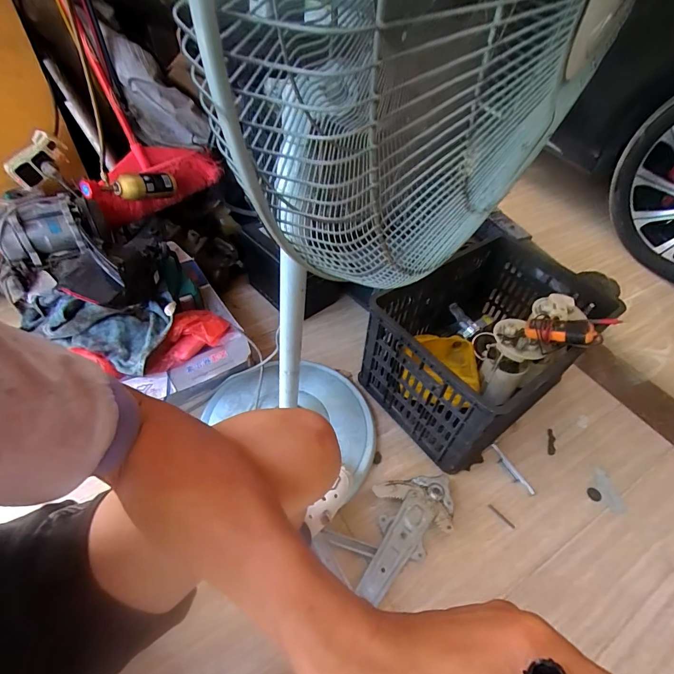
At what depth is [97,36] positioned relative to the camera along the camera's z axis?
731 mm

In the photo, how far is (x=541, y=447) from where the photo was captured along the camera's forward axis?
0.849 meters

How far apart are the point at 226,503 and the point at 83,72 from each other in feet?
3.162

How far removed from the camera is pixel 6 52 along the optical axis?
2.257 feet

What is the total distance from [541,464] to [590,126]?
1.217 meters

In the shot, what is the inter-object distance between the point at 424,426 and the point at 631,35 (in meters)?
1.278

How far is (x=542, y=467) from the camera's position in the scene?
816 millimetres

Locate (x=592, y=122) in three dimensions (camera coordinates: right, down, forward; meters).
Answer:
(0.891, -0.747, 1.310)

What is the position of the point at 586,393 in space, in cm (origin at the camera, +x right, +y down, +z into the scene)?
(63.3, 14.4, 95.6)

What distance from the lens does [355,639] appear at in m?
0.165

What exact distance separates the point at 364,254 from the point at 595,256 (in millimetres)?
1373

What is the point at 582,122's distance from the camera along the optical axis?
1319mm

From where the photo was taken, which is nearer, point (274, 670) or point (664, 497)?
point (274, 670)

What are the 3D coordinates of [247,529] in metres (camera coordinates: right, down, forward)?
(-0.050, 0.109, 0.213)

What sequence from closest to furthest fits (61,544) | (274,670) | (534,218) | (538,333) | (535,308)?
(61,544), (274,670), (538,333), (535,308), (534,218)

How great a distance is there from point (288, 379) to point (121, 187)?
22.75 inches

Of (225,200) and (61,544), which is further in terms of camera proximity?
(225,200)

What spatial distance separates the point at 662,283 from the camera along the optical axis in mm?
1286

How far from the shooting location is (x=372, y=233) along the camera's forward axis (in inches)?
15.18

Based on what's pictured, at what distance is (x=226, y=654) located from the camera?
22.80 inches

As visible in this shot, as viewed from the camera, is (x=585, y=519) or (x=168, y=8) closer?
(x=585, y=519)

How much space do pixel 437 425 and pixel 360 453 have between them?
0.550ft

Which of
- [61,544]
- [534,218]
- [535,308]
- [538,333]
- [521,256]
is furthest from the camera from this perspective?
[534,218]
